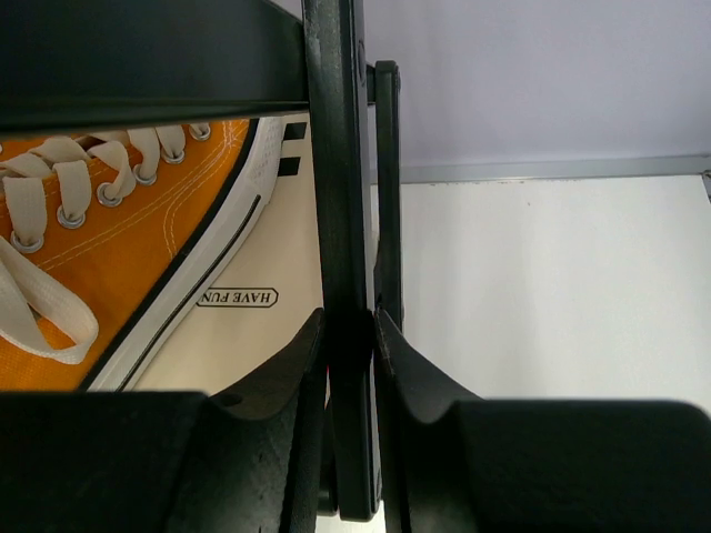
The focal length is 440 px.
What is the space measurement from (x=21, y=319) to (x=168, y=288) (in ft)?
0.163

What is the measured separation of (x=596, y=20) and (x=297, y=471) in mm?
406

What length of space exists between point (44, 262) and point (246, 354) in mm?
78

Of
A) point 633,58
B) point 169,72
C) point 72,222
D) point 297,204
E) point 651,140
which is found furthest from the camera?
point 651,140

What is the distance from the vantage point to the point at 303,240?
0.648ft

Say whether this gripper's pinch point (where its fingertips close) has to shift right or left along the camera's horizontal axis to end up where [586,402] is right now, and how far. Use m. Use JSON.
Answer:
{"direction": "right", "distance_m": 0.021}

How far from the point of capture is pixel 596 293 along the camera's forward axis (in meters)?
0.401

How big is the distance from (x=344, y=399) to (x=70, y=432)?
104mm

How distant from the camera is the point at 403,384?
0.083 m

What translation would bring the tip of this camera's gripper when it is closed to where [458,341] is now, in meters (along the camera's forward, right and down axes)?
(0.250, 0.096, 0.051)

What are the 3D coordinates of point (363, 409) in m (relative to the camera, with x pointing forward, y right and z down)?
(0.132, 0.002, 0.043)

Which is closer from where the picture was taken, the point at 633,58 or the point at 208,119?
the point at 208,119

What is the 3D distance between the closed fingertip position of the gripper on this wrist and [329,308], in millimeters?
27

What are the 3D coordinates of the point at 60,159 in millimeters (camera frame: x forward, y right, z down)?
(154, -106, -38)

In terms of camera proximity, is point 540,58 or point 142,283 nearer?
point 142,283

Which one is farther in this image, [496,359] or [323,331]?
[496,359]

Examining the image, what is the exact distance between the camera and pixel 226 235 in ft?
0.622

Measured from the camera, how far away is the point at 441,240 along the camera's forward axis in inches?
17.64

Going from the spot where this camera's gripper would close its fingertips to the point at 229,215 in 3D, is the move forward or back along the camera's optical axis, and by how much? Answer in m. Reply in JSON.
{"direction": "forward", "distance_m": 0.038}

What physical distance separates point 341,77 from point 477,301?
0.344 metres

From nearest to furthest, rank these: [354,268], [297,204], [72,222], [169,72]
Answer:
[169,72] < [354,268] < [72,222] < [297,204]

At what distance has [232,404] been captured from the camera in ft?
0.231

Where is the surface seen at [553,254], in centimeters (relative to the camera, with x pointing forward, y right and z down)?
(42.4, 19.2, -1.1)

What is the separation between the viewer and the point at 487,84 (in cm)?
40.3

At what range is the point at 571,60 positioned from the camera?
1.219ft

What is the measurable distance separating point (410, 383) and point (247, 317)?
117mm

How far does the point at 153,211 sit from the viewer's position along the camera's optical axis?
0.558 ft
